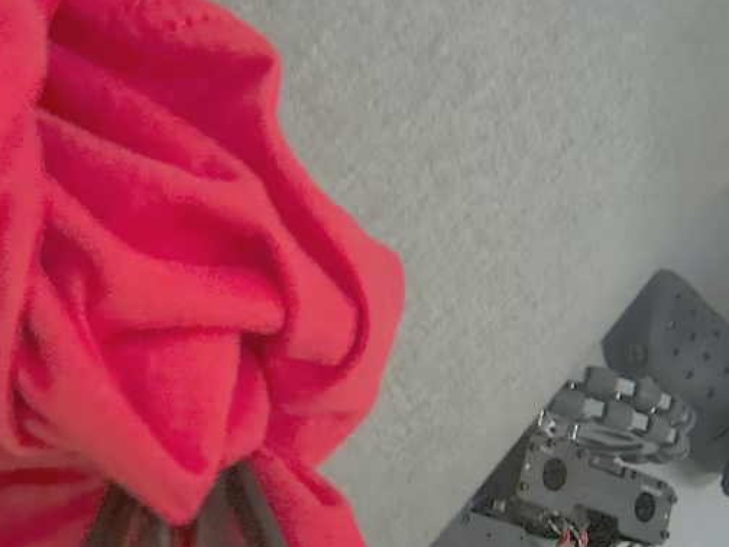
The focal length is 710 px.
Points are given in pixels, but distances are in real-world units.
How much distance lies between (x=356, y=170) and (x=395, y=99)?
0.083 feet

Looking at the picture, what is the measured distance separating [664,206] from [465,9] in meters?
0.117

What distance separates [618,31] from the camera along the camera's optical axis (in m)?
0.282

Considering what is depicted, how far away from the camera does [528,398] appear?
0.261 metres

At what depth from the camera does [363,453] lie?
0.714 ft

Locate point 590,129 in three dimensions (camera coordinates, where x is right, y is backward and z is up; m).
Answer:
(0.075, -0.273, 0.049)

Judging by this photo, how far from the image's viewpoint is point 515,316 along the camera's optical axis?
252 mm

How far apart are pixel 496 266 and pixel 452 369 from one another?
0.036 meters

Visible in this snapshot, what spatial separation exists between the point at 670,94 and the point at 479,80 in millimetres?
99

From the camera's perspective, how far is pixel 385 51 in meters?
0.217

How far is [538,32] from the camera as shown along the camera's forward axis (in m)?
0.256

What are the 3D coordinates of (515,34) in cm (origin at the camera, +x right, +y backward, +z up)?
(4.6, -24.9, 7.6)

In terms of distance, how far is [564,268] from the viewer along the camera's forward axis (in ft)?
0.873

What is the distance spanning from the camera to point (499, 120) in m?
0.245

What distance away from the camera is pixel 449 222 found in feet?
0.761

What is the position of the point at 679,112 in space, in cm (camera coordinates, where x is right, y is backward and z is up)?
(11.5, -30.5, 6.0)
